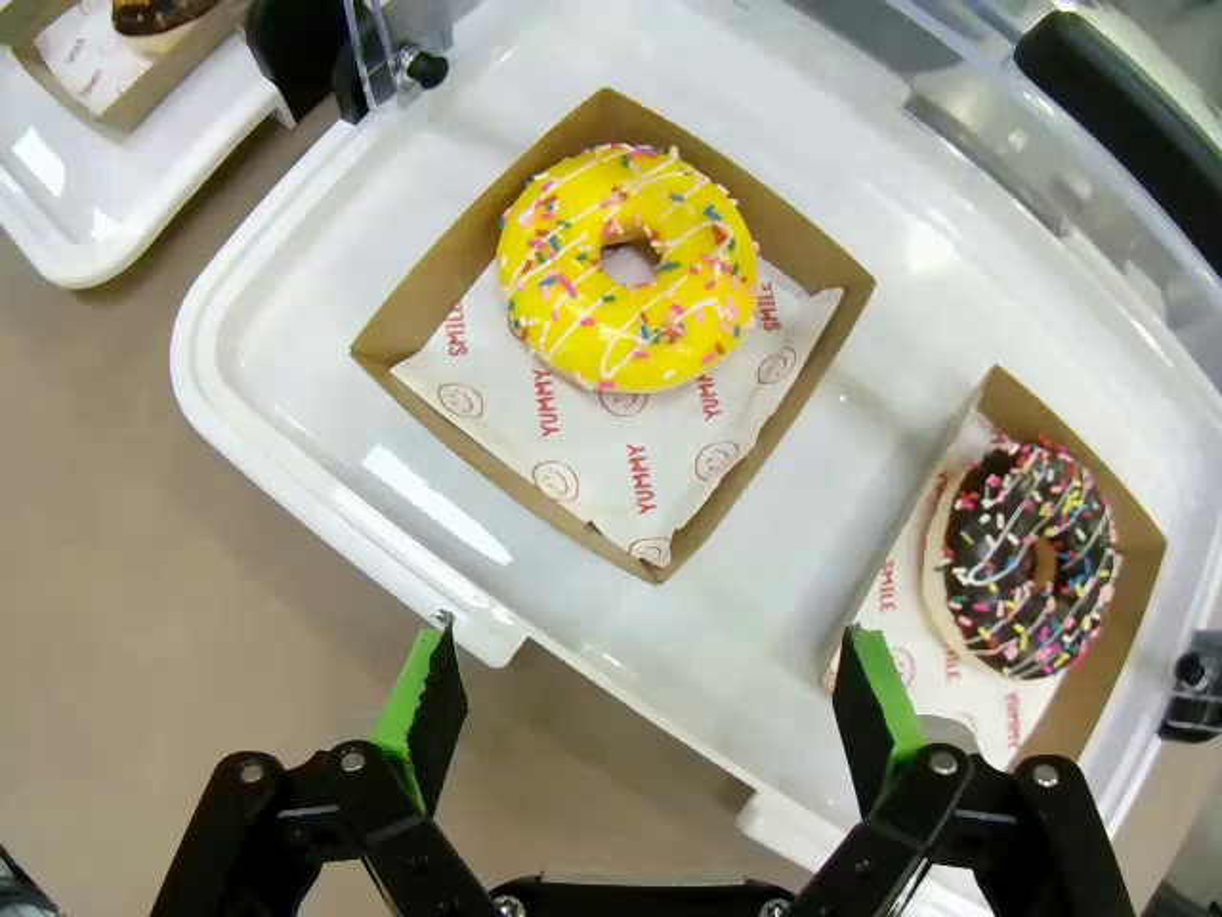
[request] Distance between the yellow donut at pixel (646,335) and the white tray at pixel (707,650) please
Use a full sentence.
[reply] The distance from the yellow donut at pixel (646,335) to the white tray at pixel (707,650) is 11.2 cm.
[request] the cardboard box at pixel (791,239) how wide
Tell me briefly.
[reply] The cardboard box at pixel (791,239) is roughly 13.5 cm across.
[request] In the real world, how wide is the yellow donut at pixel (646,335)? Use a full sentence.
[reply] The width of the yellow donut at pixel (646,335) is 9.2 cm.
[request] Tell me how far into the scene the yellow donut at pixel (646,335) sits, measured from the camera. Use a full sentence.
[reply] The estimated depth of the yellow donut at pixel (646,335) from the camera is 22.5 cm.
